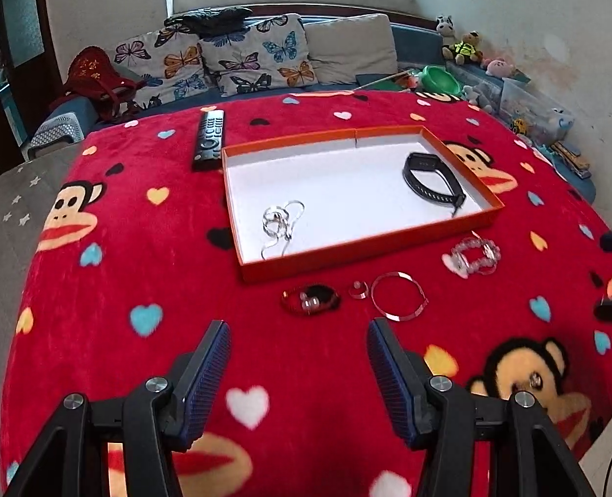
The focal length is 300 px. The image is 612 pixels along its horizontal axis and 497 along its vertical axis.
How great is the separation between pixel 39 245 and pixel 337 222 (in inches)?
14.57

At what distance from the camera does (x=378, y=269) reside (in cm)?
27.6

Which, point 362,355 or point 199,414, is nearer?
point 199,414

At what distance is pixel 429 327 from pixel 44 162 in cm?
69.5

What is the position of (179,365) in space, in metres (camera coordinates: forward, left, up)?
(0.090, 0.042, -0.040)

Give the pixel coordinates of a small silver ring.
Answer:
(357, 289)

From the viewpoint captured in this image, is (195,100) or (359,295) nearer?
(359,295)

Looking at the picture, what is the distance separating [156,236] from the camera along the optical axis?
293 mm

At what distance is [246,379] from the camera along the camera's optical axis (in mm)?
203

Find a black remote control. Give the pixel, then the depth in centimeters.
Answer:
[208,140], 39.0 centimeters

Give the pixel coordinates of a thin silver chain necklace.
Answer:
[280, 224]

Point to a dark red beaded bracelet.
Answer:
[312,299]

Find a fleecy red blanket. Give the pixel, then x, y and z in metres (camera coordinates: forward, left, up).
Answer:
(141,209), at (0.318, 0.195, 0.046)

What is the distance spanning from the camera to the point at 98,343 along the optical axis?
0.21m

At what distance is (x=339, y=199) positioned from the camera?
0.34m

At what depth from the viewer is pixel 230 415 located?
0.602ft

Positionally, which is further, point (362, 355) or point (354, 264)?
point (354, 264)

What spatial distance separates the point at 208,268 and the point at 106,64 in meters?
1.57

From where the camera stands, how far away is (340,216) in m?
0.32

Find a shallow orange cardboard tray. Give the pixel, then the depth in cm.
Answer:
(366, 243), 26.4 cm

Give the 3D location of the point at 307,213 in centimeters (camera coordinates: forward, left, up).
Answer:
(32.1, -0.2, 3.7)

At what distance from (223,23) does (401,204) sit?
163.4 centimetres

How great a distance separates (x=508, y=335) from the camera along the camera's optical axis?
0.23m
